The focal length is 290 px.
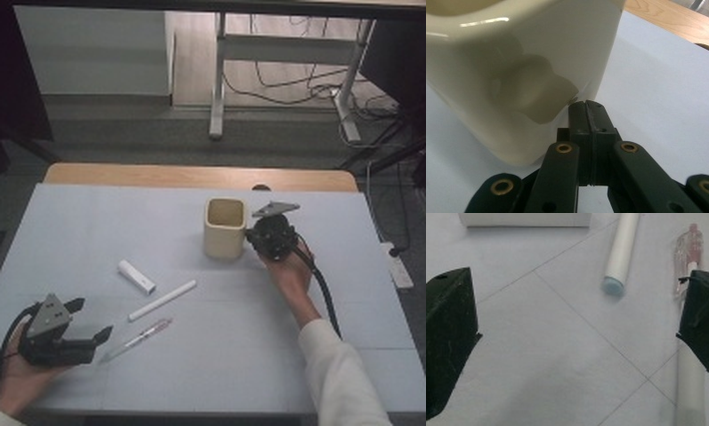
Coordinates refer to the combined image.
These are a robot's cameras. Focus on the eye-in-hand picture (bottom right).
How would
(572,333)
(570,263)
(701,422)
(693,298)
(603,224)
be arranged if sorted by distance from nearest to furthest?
(693,298)
(701,422)
(572,333)
(570,263)
(603,224)

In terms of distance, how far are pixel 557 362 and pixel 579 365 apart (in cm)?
1.1

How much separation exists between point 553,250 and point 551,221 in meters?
0.023

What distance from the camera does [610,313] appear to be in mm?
164

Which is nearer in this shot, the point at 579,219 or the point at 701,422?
the point at 701,422

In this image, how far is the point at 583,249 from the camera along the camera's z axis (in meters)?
0.191

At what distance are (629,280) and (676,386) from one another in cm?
6.8

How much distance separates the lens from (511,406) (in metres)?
0.135

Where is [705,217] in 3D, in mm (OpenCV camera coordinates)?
(100, -74, 208)

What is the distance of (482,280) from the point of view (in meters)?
0.177

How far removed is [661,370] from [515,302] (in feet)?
0.288

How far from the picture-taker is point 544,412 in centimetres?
13.4

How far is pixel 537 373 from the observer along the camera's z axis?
144 millimetres

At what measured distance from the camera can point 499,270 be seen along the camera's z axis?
7.12 inches

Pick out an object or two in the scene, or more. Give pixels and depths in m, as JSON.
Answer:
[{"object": "thin white stick", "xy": [627, 220], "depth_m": 0.196}]

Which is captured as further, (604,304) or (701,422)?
(604,304)

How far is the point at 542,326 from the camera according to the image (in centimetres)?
15.9

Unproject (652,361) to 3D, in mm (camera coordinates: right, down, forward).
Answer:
(43, 21, 148)
